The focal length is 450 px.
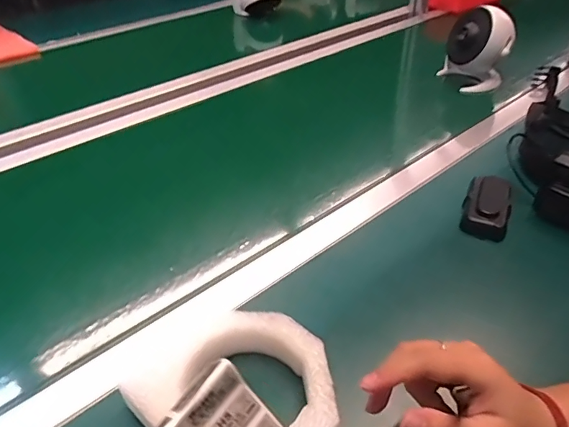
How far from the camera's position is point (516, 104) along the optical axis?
2.798ft

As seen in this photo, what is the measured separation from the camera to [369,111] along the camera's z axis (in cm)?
143.9

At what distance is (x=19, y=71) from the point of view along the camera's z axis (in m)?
1.325

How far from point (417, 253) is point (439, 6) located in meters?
1.018

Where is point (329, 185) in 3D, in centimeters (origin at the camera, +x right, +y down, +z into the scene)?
(17.5, -10.9, 175.6)

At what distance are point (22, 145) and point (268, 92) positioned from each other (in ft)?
2.637

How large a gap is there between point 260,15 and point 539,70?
74.7cm

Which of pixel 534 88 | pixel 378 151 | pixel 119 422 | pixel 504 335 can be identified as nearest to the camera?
pixel 119 422

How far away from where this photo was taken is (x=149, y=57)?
1313 mm

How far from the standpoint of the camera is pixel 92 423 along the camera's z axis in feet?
1.160

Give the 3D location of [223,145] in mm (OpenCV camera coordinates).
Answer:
(-213, -238, 1576)

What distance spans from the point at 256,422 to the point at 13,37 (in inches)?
50.56

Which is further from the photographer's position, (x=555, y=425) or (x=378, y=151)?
(x=378, y=151)

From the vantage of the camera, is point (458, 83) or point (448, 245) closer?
point (448, 245)

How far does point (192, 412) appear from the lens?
21.6 cm

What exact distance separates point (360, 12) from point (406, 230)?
1.323 m

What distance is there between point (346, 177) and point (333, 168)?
65 mm

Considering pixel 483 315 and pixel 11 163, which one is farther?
pixel 11 163

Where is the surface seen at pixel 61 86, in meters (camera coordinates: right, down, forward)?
(-0.674, -0.383, 1.366)

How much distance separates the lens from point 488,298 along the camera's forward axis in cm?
52.2

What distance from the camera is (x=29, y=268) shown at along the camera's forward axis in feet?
2.739

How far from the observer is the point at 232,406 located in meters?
0.232

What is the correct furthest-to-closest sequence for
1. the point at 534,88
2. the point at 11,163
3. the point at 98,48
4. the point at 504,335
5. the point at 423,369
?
the point at 98,48
the point at 534,88
the point at 11,163
the point at 504,335
the point at 423,369
